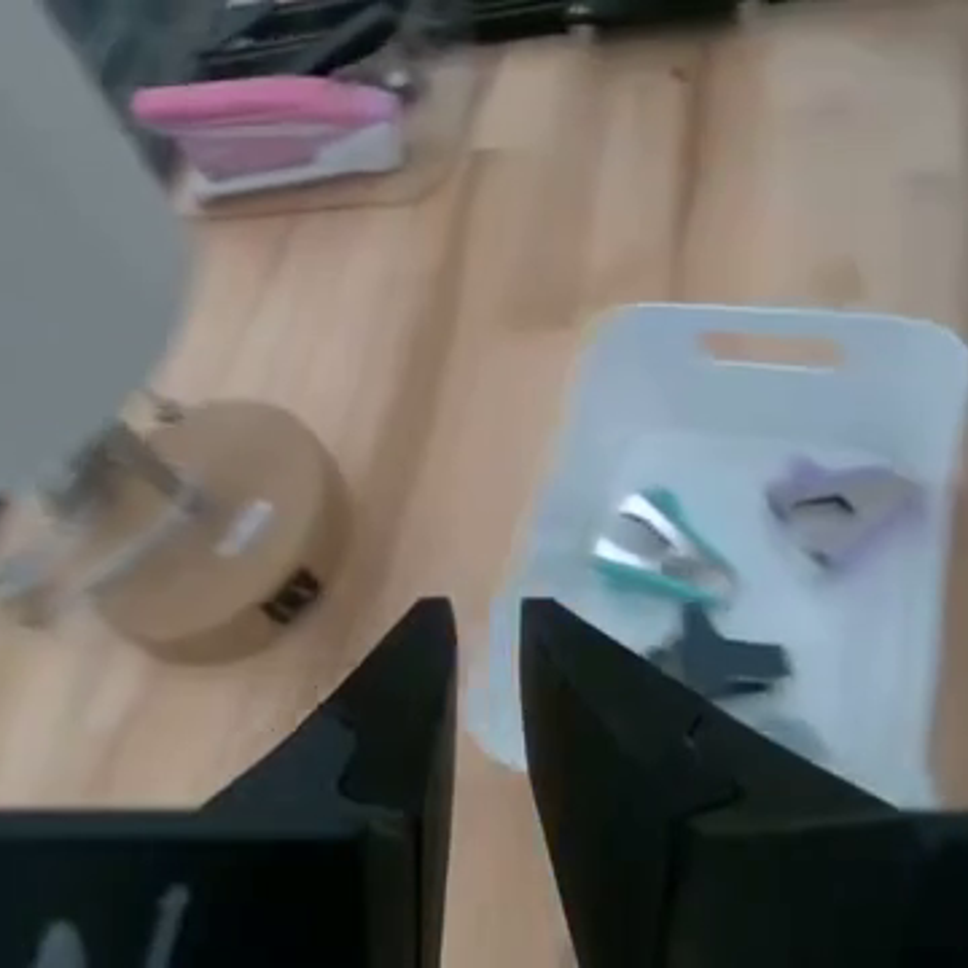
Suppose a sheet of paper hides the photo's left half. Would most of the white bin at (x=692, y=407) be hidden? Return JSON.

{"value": "no"}

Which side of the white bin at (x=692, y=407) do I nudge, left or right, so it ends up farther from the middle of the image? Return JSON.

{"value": "left"}

